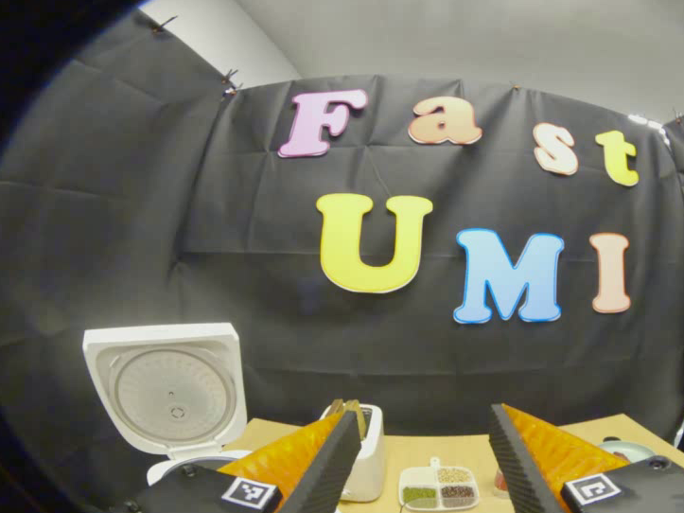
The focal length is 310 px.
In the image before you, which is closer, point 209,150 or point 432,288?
point 432,288

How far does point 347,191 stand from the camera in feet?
3.160

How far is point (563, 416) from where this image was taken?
0.693m

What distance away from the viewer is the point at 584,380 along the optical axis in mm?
695

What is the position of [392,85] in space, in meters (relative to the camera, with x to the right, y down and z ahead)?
(0.143, -0.765, 1.005)

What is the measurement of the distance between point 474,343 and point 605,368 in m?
0.532

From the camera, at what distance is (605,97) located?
1521 millimetres

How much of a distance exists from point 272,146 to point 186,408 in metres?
0.971

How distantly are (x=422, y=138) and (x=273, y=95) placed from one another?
0.671 metres

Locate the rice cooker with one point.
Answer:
(167, 400)

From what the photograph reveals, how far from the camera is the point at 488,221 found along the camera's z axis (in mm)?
862

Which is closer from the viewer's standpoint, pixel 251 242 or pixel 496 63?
pixel 251 242

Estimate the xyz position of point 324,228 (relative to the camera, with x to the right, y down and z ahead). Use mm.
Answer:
(-56, -100, 959)

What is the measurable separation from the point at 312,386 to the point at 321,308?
11.87 inches

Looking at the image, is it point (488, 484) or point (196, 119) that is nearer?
point (488, 484)

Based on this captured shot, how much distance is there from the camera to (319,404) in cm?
90.6

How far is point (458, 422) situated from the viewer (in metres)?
0.811

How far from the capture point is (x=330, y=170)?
99.3 cm
